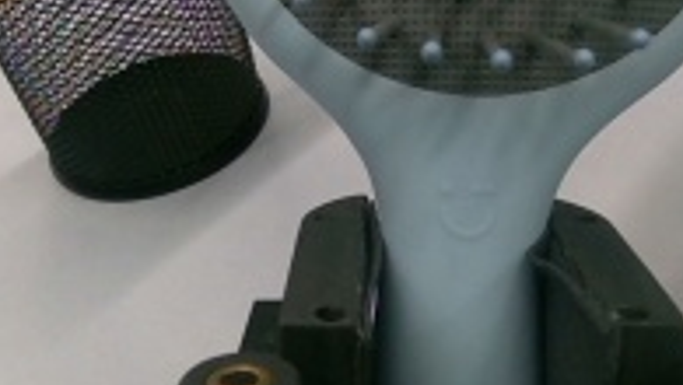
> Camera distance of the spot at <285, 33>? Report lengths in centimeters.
approximately 8.4 centimeters
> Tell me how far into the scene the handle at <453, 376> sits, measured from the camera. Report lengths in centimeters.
approximately 8.6 centimeters
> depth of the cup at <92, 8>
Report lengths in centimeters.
approximately 22.0 centimeters
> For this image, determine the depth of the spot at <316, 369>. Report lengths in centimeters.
approximately 7.4 centimeters
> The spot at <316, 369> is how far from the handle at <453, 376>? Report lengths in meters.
approximately 0.020 meters
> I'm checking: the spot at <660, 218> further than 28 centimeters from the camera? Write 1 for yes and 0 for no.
0
